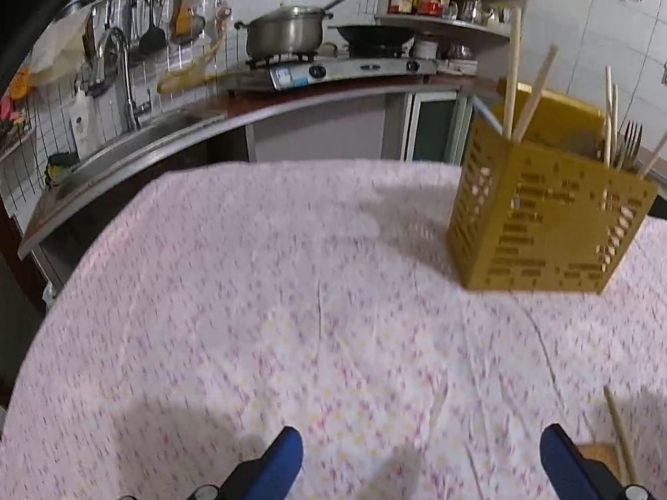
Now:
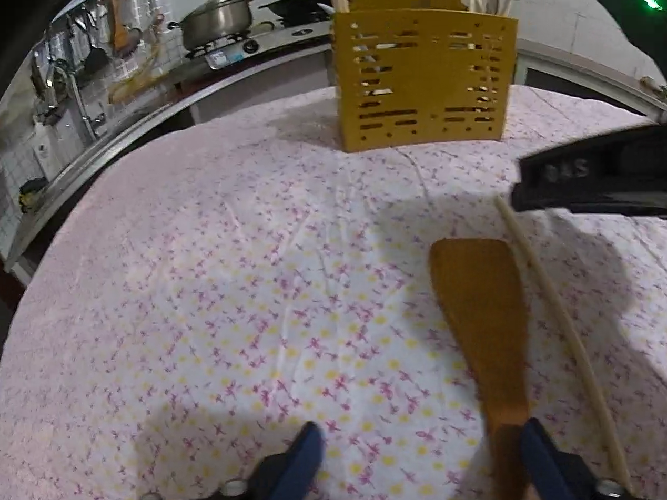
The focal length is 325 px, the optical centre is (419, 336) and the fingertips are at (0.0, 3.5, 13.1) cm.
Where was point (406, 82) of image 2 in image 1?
[548, 233]
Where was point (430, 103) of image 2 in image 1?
[559, 256]
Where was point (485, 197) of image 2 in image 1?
[598, 385]
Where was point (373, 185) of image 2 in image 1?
[506, 358]
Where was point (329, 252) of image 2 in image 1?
[477, 446]
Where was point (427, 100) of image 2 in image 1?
[558, 253]
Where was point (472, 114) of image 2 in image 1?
[588, 271]
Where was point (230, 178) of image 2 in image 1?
[333, 291]
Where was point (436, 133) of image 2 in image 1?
[552, 284]
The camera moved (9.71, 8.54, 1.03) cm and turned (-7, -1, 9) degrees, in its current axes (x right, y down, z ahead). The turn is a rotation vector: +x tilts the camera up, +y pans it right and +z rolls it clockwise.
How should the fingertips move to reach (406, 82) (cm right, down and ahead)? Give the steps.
In image 1: (548, 233)
Lens distortion: too large to triangulate
Estimated depth ≈ 20.1 cm
Right of the camera ≈ -1.0 cm
Down from the camera ≈ -20.4 cm
From the fingertips = (right, down, depth) - fingertips = (-1.0, -20.4, 20.1) - (0.0, 3.5, 13.1) = (-1.0, -23.9, 7.0) cm
Between the fingers? no
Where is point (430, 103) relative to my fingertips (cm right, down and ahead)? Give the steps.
In image 1: (559, 256)
Lens distortion: too large to triangulate
Estimated depth ≈ 22.2 cm
Right of the camera ≈ 0.9 cm
Down from the camera ≈ -19.7 cm
From the fingertips = (right, down, depth) - fingertips = (0.9, -19.7, 22.2) - (0.0, 3.5, 13.1) = (0.9, -23.2, 9.1) cm
Between the fingers? no
